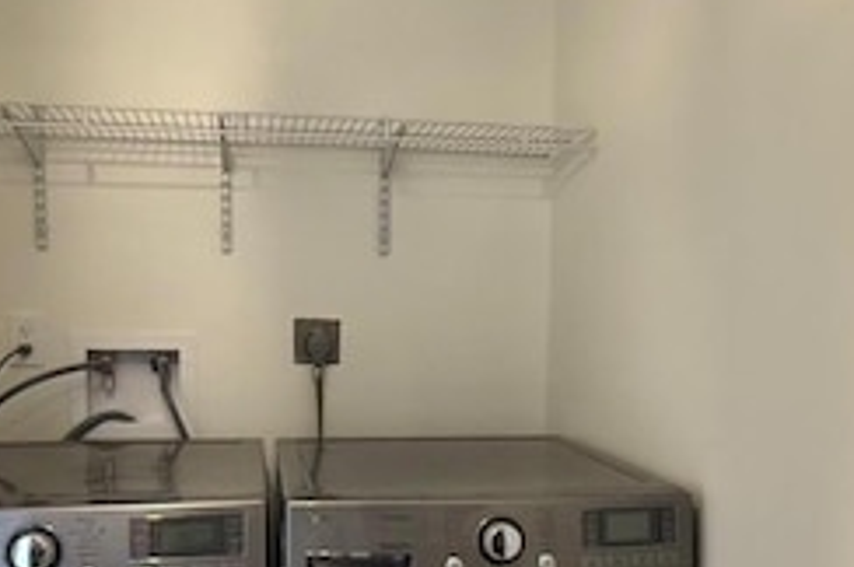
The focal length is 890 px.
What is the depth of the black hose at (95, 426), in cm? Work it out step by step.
Opposite edges: (64, 439), (134, 415)
True size ≈ 16.7 cm
Apparent size = sqrt((134 - 64)^2 + (439 - 415)^2) = 74 px
Distance = focal length * true size / apparent size = 890 * 16.7 / 74 = 200.9 cm
